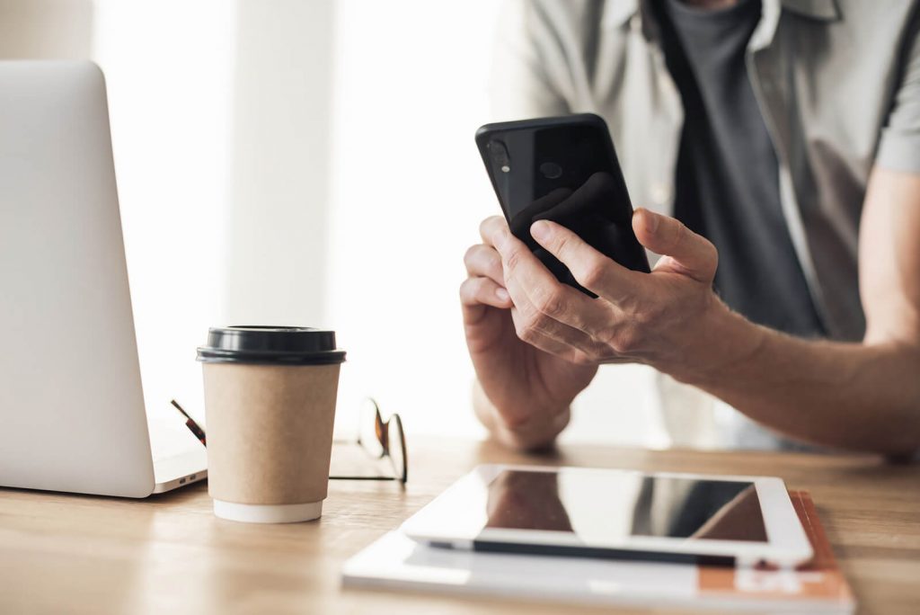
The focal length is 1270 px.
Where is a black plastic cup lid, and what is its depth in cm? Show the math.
Position in the image: (269, 345)
Opposite edges: (199, 347), (343, 351)
Apparent size = sqrt((343 - 199)^2 + (351 - 347)^2) = 144 px
Physical size: about 7.9 cm
Distance from the camera = focal length * physical size / apparent size = 1270 * 7.9 / 144 = 69.7 cm
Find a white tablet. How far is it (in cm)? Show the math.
Position in the image: (617, 514)
Opposite edges: (411, 517), (800, 523)
Apparent size = sqrt((800 - 411)^2 + (523 - 517)^2) = 389 px
Physical size: about 21.2 cm
Distance from the camera = focal length * physical size / apparent size = 1270 * 21.2 / 389 = 69.2 cm
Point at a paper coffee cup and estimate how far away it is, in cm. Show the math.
Position in the image: (269, 421)
Opposite edges: (268, 522), (271, 327)
Apparent size = sqrt((271 - 268)^2 + (522 - 327)^2) = 195 px
Physical size: about 10.8 cm
Distance from the camera = focal length * physical size / apparent size = 1270 * 10.8 / 195 = 70.3 cm
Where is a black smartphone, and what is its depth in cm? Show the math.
Position in the image: (562, 185)
Opposite edges: (501, 122), (647, 271)
Apparent size = sqrt((647 - 501)^2 + (271 - 122)^2) = 209 px
Physical size: about 13.4 cm
Distance from the camera = focal length * physical size / apparent size = 1270 * 13.4 / 209 = 81.4 cm
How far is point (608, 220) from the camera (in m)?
0.82
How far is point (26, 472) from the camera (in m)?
0.78
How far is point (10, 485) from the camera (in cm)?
79.0
